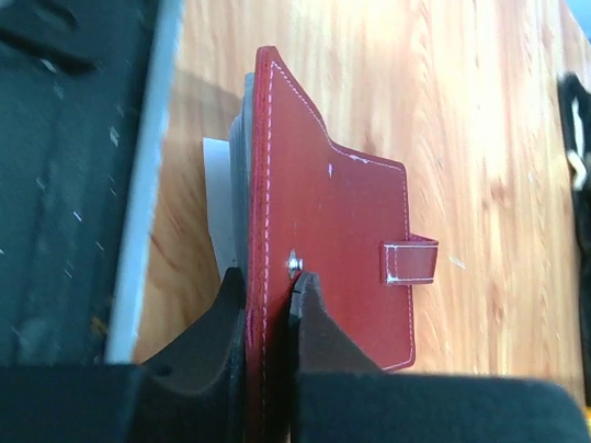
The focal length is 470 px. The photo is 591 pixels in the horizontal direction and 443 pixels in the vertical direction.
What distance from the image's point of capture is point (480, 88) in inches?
14.21

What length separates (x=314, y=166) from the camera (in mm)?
152

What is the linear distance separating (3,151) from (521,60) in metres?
0.45

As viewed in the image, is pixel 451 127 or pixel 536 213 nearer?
pixel 451 127

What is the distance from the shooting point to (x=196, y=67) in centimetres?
17.1

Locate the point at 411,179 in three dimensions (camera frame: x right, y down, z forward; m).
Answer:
(0.067, -0.024, 0.271)

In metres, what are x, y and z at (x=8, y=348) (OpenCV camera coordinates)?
(-0.072, 0.032, 0.118)

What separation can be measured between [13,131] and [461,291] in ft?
0.85

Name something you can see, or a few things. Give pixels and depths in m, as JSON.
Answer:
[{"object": "maroon leather-like folding card holder", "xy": [334, 226], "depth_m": 0.178}]

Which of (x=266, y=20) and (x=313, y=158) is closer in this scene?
(x=313, y=158)

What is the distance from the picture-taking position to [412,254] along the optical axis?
227 millimetres

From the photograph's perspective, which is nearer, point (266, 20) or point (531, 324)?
point (266, 20)

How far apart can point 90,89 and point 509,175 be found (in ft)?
1.10

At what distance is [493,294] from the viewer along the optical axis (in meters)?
0.33

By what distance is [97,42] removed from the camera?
14.0 centimetres

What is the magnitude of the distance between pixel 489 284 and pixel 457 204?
6.6cm

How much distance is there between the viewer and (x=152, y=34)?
0.520 ft

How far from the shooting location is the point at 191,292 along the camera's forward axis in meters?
0.16
